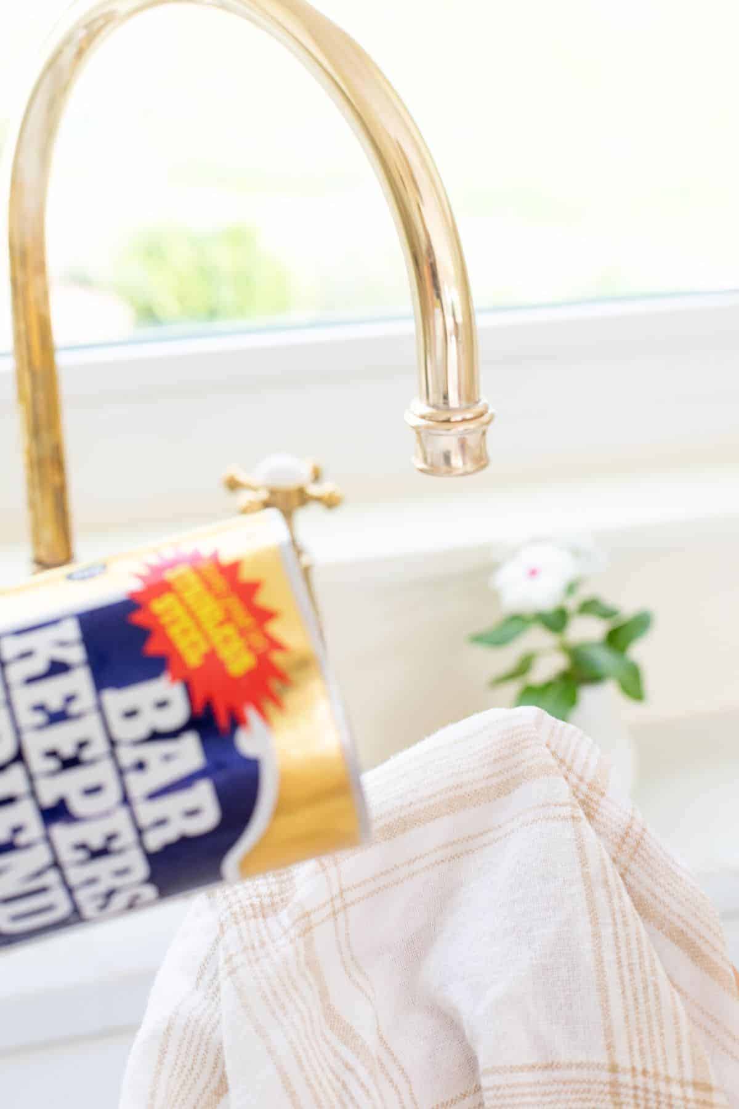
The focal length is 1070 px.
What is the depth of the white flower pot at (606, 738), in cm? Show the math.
Endpoints: (580, 695), (635, 785)
Actual size ≈ 8.3 cm
Size in pixels = √((635 − 580)² + (785 − 695)²) = 105 px
Distance = focal length × actual size ÷ size in pixels = 1070 × 8.3 ÷ 105 = 84.6 cm
